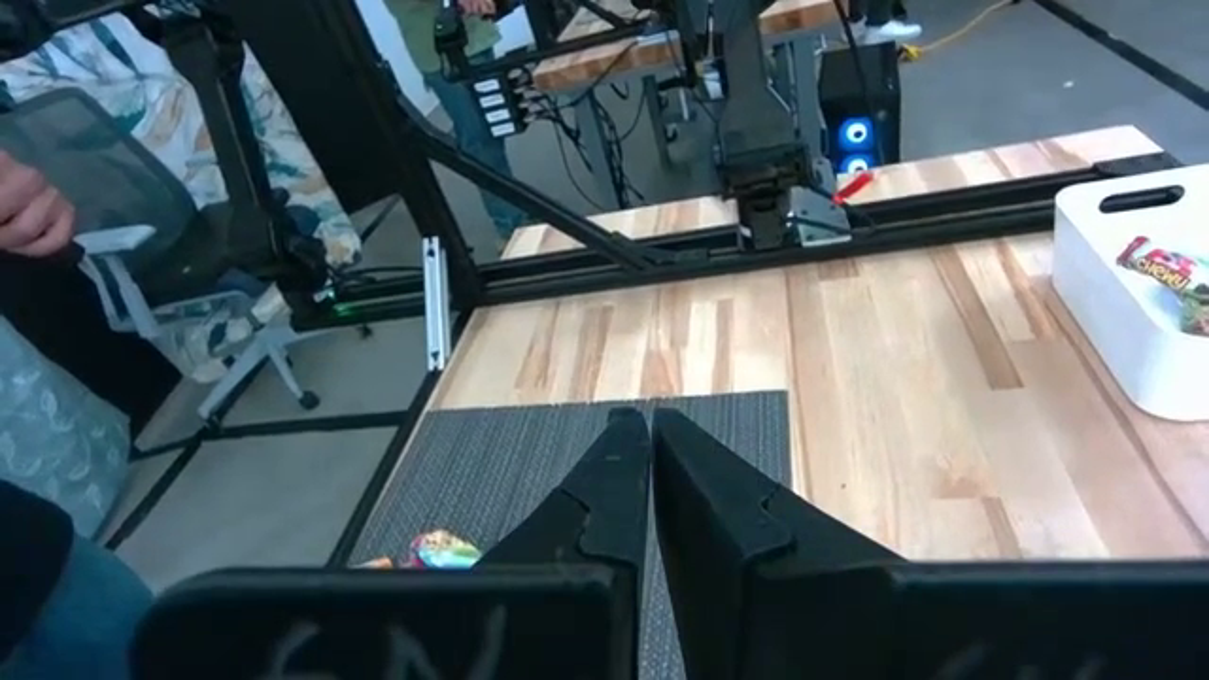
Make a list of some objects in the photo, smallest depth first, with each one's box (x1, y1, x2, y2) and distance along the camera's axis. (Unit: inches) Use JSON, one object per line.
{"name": "white plastic bin", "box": [1052, 164, 1209, 421], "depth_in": 15.9}
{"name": "colorful candy wrapper", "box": [1116, 236, 1209, 336], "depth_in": 17.4}
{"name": "colorful candy wrapper", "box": [359, 531, 482, 569], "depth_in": 17.6}
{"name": "gray woven mat", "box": [353, 391, 792, 680], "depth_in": 21.5}
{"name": "office chair", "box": [0, 89, 319, 421], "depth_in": 74.7}

